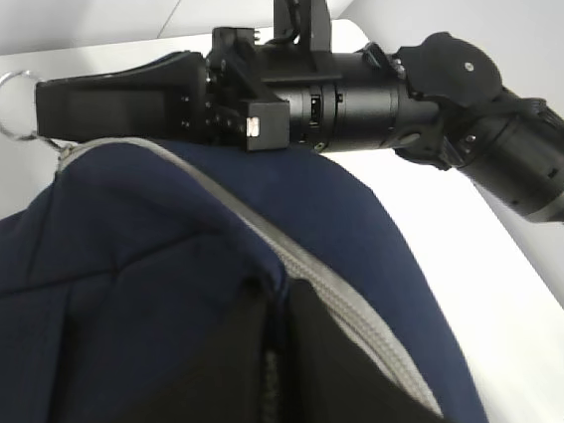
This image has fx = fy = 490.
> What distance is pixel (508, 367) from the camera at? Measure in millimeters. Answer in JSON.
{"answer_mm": 583}
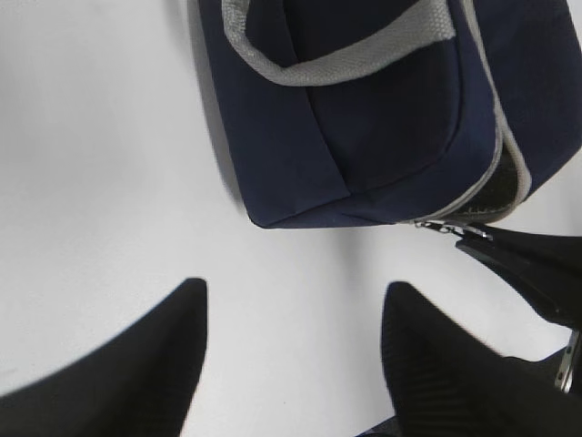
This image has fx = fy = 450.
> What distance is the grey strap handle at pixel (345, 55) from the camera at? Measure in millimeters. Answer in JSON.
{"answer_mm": 207}
